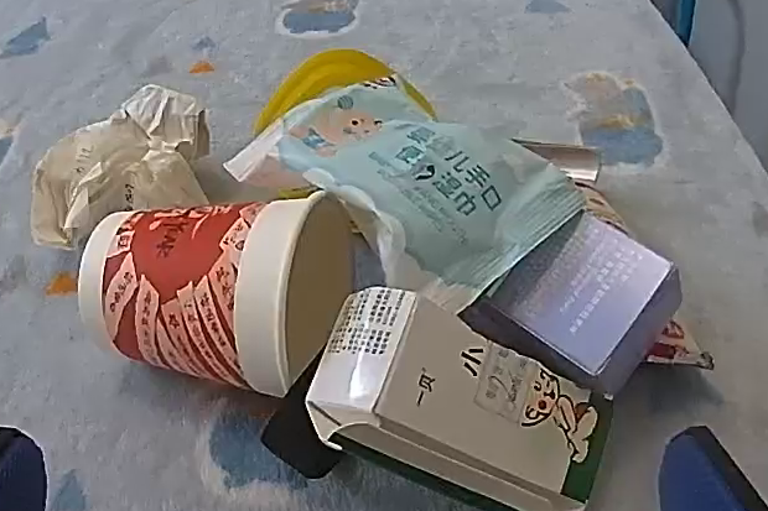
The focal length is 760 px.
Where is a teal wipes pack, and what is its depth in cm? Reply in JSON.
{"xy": [424, 181], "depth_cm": 23.3}
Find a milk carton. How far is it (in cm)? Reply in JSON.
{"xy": [461, 410], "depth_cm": 20.6}
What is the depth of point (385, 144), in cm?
24.6
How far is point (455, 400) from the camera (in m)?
0.206
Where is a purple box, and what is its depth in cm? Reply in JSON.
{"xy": [585, 298], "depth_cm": 22.5}
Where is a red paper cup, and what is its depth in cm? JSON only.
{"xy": [213, 292], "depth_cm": 22.6}
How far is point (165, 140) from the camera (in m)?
0.326
